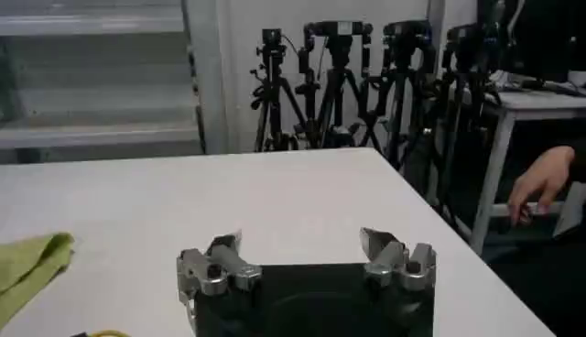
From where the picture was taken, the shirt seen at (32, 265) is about 0.34 meters away.
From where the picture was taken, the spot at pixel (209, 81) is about 1.13 meters away.
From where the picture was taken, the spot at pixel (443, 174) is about 1.25 meters away.
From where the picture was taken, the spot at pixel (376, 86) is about 1.40 meters away.
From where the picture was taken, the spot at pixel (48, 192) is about 0.52 meters away.
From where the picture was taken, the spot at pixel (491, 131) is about 1.25 meters away.
